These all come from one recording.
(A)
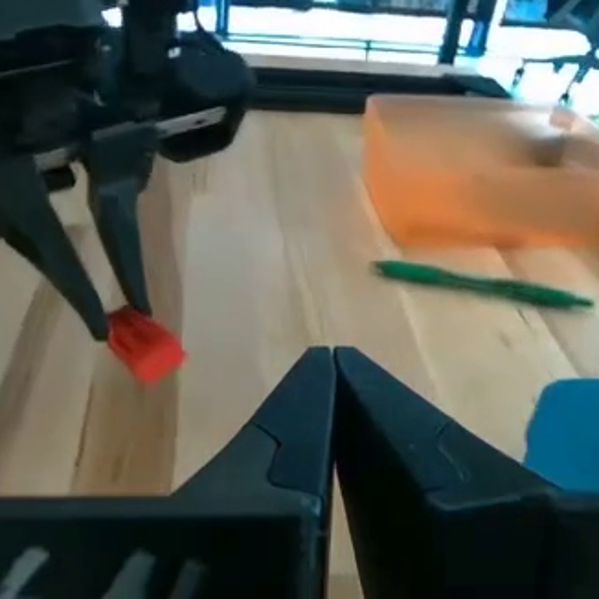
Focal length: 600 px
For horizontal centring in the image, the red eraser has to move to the right.
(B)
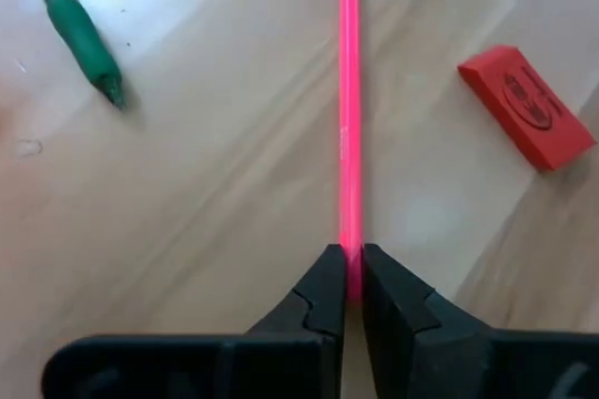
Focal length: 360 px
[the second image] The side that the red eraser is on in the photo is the right.
